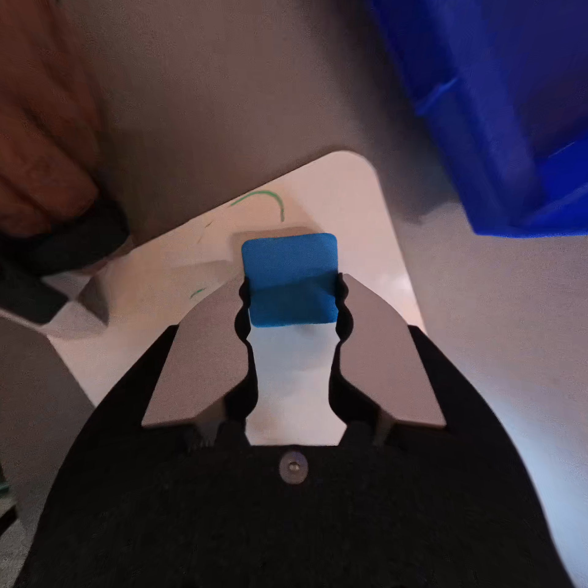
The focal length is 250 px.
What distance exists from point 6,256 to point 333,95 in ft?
0.526

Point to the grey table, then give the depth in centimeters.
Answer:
(477, 318), 15.6 centimeters

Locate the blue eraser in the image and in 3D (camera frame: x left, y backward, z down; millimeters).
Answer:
(288, 270), at (3, -132, -13)

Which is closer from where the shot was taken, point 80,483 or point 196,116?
point 80,483

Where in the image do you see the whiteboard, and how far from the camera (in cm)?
[356, 203], 14.3 cm

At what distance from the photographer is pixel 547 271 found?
0.486 ft

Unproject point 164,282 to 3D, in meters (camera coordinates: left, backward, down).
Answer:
(0.082, -0.156, -0.007)

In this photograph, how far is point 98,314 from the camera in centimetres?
16.2

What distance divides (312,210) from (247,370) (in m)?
0.103

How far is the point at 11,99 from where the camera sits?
2.83 inches

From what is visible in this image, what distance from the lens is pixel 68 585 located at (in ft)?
0.120

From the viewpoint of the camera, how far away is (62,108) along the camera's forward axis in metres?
0.086

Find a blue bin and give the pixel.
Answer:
(509,95)

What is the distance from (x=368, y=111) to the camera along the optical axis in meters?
0.133

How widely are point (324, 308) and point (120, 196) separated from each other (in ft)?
0.448

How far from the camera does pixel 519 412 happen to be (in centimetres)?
16.9

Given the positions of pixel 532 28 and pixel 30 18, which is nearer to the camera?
pixel 30 18

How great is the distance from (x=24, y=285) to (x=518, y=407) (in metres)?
0.278

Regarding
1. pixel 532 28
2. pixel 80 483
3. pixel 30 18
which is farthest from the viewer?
pixel 532 28

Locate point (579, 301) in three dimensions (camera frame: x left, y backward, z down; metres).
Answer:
(-0.175, -0.152, 0.005)

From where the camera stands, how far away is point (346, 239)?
14.7 cm
